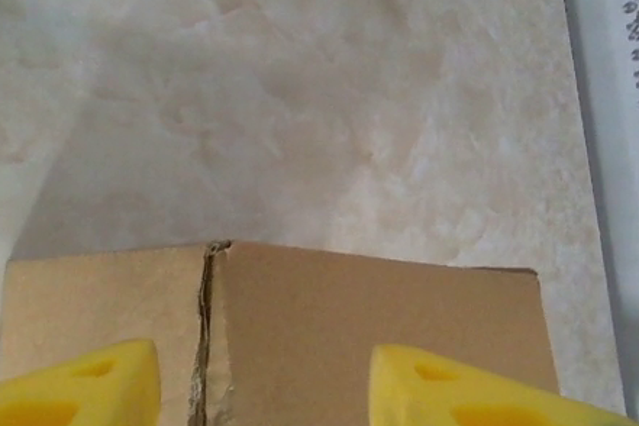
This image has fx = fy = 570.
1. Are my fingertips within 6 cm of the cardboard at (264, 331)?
Yes
